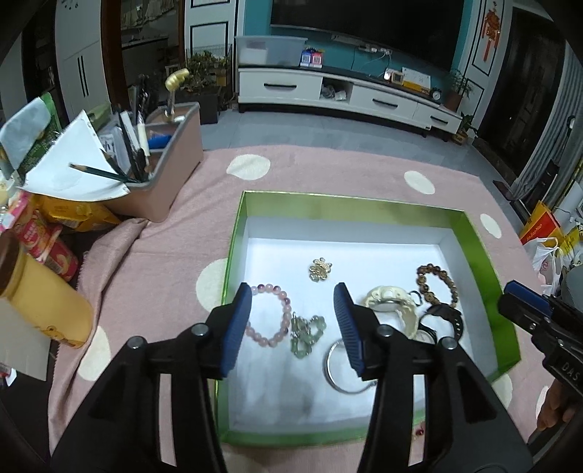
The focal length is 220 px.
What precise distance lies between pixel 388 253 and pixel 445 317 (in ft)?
0.363

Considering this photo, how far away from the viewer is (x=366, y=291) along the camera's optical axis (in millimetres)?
227

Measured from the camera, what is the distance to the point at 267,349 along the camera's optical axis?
18.0 centimetres

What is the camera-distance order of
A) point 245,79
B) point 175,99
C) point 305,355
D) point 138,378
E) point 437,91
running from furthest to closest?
point 437,91 > point 245,79 > point 175,99 > point 305,355 > point 138,378

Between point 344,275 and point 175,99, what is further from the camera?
point 175,99

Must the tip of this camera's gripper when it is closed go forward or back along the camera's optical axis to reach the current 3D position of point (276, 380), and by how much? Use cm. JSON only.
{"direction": "forward", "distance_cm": 3.2}

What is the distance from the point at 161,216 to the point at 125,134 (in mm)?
124

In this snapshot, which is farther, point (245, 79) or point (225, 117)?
point (225, 117)

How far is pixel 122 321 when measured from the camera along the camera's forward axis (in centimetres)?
17.2

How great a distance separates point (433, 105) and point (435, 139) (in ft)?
1.332

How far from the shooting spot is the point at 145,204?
0.233m

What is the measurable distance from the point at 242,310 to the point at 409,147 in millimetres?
1826

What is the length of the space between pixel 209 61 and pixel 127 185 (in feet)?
5.319

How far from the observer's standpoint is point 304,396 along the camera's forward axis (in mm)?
154

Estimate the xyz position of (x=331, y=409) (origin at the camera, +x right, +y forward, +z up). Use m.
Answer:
(0.035, 0.147, -0.156)

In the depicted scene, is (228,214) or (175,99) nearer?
(228,214)

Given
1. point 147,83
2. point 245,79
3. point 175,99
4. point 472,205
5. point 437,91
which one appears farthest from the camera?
point 437,91

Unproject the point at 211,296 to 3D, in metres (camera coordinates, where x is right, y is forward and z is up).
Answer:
(-0.081, 0.209, -0.067)

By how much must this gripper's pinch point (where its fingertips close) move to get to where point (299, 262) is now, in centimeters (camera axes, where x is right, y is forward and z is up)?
(0.9, 11.2, 0.0)

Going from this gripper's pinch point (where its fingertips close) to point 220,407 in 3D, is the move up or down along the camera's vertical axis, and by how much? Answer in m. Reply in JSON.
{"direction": "down", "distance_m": 0.071}

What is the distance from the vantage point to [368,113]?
1.541 m

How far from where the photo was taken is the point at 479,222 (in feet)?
1.095

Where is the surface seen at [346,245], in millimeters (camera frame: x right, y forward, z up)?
(65, 262, -18)

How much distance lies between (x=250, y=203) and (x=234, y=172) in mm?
146

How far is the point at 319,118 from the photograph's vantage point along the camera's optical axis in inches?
61.79

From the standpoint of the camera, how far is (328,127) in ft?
4.863

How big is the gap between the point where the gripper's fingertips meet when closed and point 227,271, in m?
0.049
